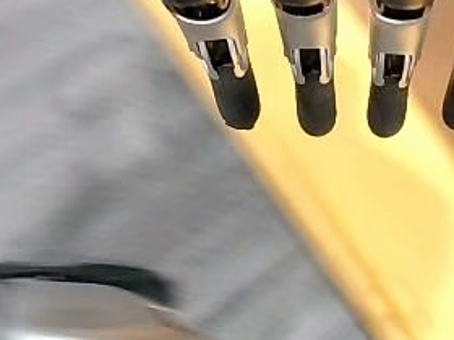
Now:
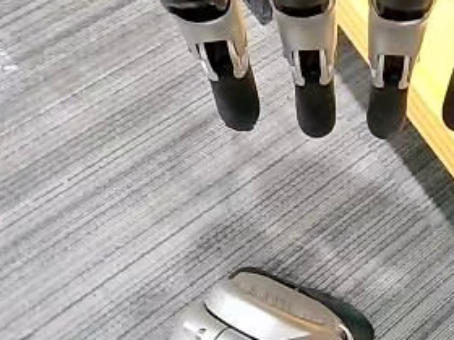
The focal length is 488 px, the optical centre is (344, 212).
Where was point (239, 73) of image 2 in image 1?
on the gripper
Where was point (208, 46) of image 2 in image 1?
on the gripper
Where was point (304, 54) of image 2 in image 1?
on the gripper
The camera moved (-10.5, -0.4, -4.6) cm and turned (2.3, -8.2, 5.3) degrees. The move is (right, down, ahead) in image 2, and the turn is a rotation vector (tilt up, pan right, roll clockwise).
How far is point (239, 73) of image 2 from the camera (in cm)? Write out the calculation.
In image 1: it moves with the camera, so can't triangulate
Estimated depth ≈ 14.4 cm
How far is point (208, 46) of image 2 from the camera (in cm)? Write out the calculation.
In image 1: it moves with the camera, so can't triangulate
Estimated depth ≈ 12.8 cm
